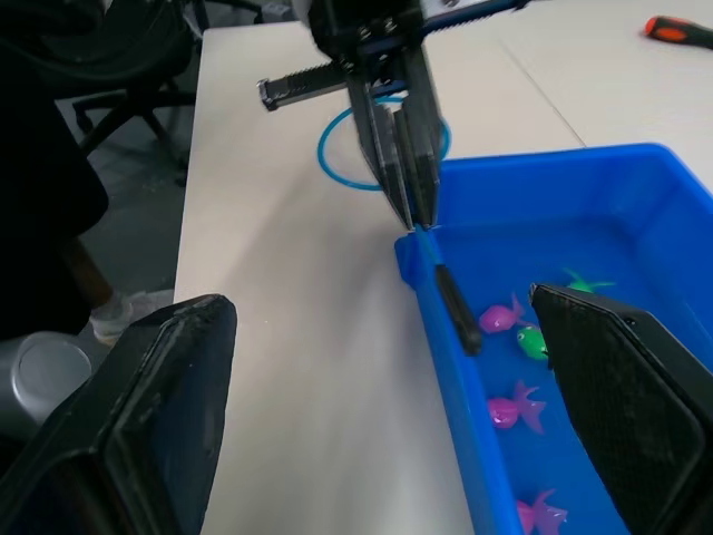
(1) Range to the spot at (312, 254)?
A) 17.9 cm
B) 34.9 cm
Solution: B)
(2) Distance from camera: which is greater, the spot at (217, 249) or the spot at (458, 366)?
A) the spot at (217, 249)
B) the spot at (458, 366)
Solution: A)
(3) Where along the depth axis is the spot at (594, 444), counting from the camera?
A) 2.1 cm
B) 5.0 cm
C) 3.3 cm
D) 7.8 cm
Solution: D)
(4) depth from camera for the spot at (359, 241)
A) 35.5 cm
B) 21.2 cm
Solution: A)
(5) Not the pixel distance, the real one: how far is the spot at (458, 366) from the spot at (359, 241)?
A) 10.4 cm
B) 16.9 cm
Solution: B)
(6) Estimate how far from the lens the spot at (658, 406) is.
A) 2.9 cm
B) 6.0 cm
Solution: B)
